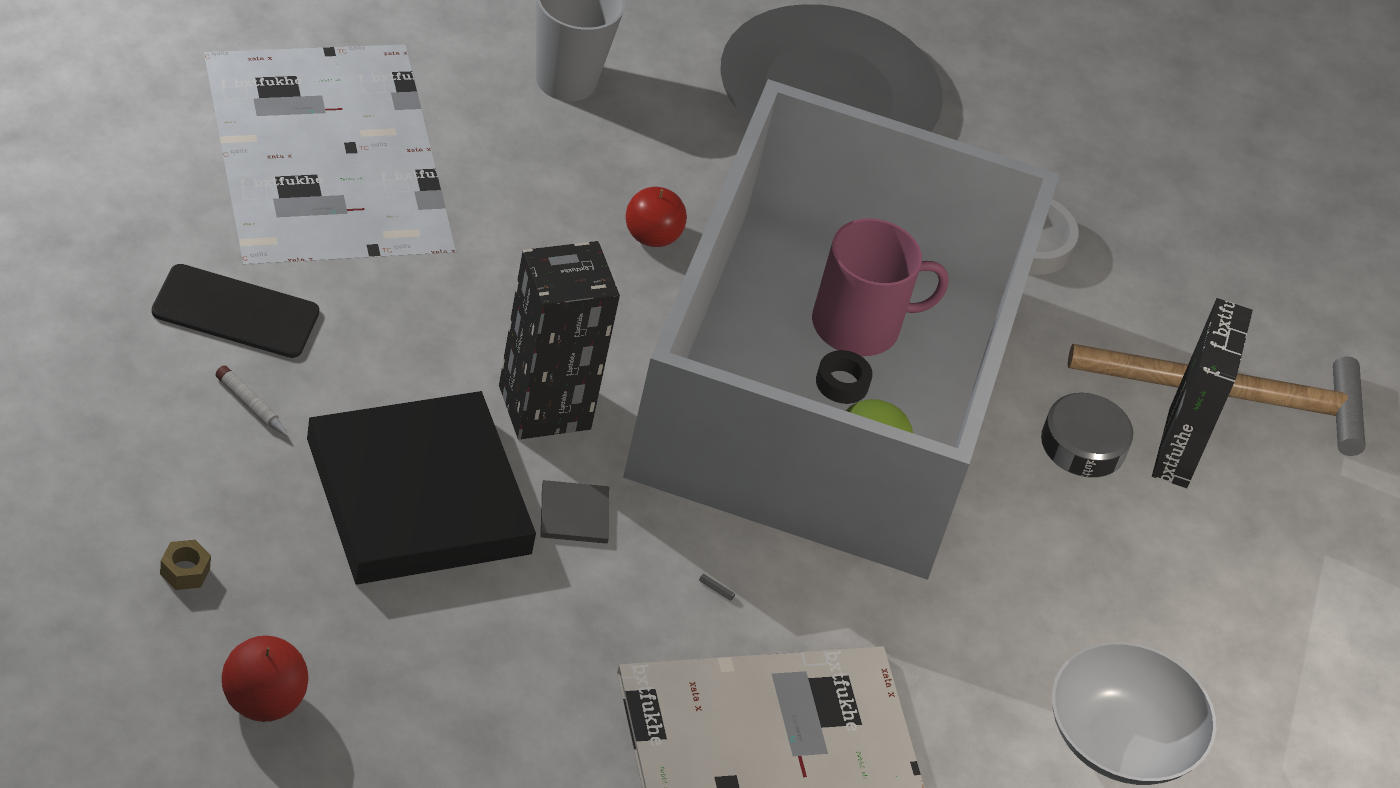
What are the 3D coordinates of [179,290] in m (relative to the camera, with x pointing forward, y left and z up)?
(2.964, 0.496, 0.099)

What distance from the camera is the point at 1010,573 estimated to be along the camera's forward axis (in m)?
2.915

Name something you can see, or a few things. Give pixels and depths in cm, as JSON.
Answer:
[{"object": "can", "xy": [1087, 435], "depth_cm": 299.8}]

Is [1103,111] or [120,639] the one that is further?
[1103,111]

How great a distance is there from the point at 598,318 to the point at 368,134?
0.457m

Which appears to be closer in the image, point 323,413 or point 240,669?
point 240,669

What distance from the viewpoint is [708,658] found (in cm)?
277.7

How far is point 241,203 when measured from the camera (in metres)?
3.062

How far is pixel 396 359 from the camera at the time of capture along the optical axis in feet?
9.722

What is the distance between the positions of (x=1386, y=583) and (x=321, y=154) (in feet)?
3.706

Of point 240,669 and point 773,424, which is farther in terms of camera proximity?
point 773,424

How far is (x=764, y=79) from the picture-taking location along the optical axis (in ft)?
10.820

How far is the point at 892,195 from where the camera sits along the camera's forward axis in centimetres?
309.7

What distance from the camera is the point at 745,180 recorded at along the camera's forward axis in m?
3.009

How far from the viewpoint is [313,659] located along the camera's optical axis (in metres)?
2.721

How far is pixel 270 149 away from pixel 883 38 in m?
0.687

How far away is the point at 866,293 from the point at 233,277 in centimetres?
61.0

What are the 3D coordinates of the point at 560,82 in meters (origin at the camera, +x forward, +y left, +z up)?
(3.210, 0.144, 0.321)
